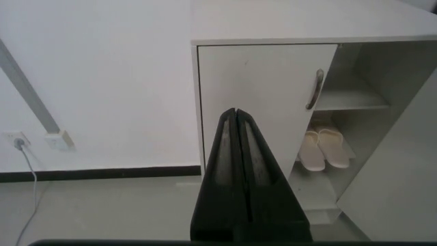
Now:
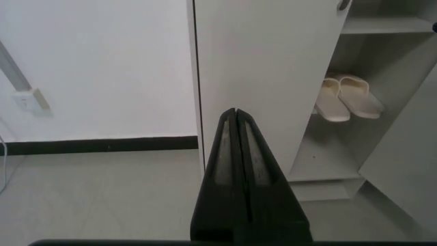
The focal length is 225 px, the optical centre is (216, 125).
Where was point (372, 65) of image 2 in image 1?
[347, 117]
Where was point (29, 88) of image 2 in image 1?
[58, 131]
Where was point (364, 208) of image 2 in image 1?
[342, 231]
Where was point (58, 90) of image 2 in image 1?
[82, 132]
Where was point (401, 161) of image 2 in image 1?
[367, 201]
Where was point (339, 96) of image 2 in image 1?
[319, 144]
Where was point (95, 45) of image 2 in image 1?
[116, 99]
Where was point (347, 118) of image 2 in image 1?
[323, 168]
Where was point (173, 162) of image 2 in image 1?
[179, 188]
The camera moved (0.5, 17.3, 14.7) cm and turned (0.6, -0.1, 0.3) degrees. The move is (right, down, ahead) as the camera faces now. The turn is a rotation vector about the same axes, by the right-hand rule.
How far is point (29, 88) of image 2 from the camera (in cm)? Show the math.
Match in image 1: (58, 131)
Lens distortion: small
Corrected for the turn = (58, 131) rotated by (-0.6, 0.1, -0.3) degrees = (59, 134)
Disparity in y = 134 - 88 = 46 px
Pixels from centre = 134 - 125 = 9 px
Depth = (focal length * move down - pixels from centre * move ahead) / disparity = (225 * 17.3 - 9 * 14.7) / 46 = (3892.5 - 132.3) / 46 = 3760.2 / 46 = 81.7 cm
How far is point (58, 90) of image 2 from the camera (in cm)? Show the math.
Match in image 1: (82, 132)
Lens distortion: small
Corrected for the turn = (82, 132) rotated by (-0.6, 0.1, -0.3) degrees = (83, 135)
Disparity in y = 135 - 90 = 45 px
Pixels from centre = 135 - 125 = 10 px
Depth = (focal length * move down - pixels from centre * move ahead) / disparity = (225 * 17.3 - 10 * 14.7) / 45 = (3892.5 - 147) / 45 = 3745.5 / 45 = 83.2 cm
